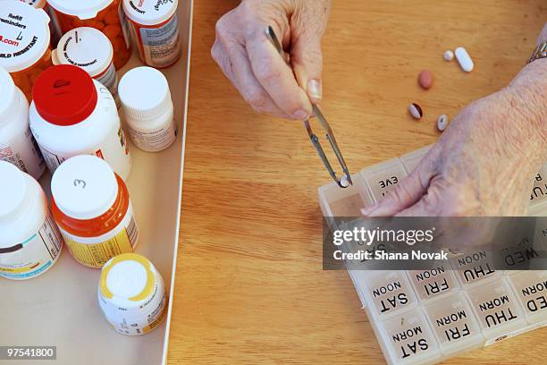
the tweezers at pixel (323, 125) depth value	569 mm
direct distance the pill bottle at pixel (77, 119)–the orange prescription bottle at pixel (93, 210)	51 mm
range to the pill bottle at pixel (77, 119)	532 mm
camera-to-orange prescription bottle at pixel (93, 210) distance	520 mm
the bottle with yellow cap at pixel (132, 294) observed depth	529 mm
farther target (the surface at (158, 120), the surface at (441, 7))	the surface at (441, 7)
camera depth of the surface at (276, 241)	598 mm
depth at the surface at (441, 51)	657 mm
